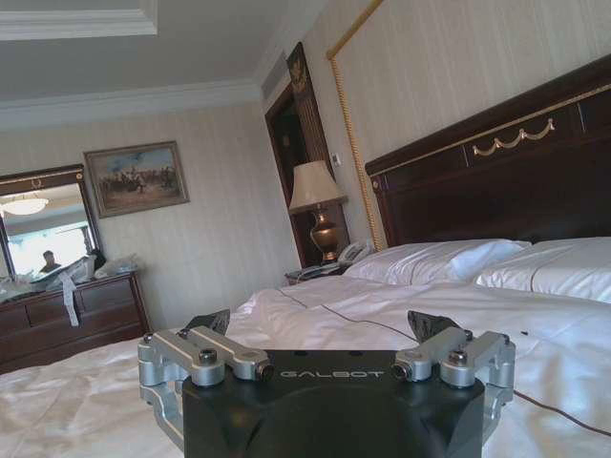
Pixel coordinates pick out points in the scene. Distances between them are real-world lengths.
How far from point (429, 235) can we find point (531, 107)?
2.713 feet

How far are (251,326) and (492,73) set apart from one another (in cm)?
136.4

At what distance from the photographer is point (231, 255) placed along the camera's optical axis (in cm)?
377.8

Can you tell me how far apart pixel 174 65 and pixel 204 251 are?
1.712m

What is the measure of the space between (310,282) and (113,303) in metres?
1.990

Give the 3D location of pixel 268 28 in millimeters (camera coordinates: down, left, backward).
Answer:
(-1658, 264, -3007)

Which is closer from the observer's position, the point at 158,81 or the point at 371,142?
the point at 371,142

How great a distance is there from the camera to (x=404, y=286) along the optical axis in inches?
43.78

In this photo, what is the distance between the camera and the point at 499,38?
1.405 metres

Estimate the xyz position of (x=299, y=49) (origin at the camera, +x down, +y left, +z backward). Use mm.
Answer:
(-1418, 16, -2871)

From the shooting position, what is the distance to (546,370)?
0.514 meters

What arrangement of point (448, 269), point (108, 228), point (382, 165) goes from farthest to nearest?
point (108, 228), point (382, 165), point (448, 269)

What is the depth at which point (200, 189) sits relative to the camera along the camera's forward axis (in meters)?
3.704

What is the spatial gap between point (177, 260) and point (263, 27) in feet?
7.206

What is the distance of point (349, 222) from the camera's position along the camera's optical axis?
2.819 metres

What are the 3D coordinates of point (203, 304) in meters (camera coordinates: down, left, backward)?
(0.709, 0.952, -3.645)

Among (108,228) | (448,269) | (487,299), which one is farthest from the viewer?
(108,228)

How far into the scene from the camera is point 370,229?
2542mm

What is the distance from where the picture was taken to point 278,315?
1249mm

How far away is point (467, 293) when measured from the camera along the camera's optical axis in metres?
0.895

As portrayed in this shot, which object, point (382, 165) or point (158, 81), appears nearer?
point (382, 165)

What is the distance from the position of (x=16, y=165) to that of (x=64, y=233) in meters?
0.687

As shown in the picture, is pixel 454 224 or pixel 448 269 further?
pixel 454 224
